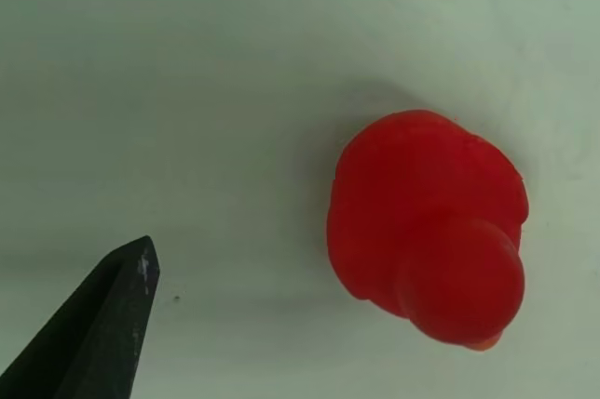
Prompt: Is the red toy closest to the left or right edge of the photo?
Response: right

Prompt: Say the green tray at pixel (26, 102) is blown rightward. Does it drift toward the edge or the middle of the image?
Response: the middle

